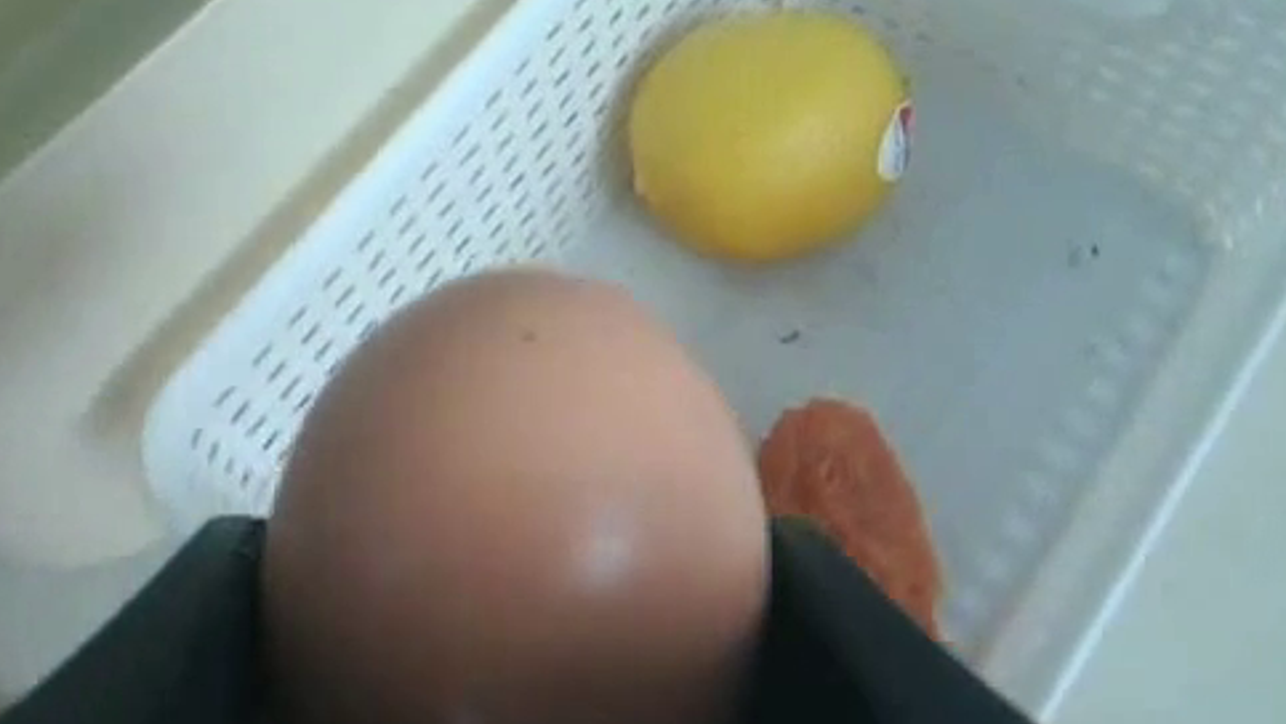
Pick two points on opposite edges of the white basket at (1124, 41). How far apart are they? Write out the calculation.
Physical span ≈ 14.4 cm
Opposite edges: (436, 96), (1228, 400)
Span in the image = sqrt((1228 - 436)^2 + (400 - 96)^2) = 848 px
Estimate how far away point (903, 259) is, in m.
0.316
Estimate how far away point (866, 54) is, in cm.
29.2
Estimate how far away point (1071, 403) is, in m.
0.293
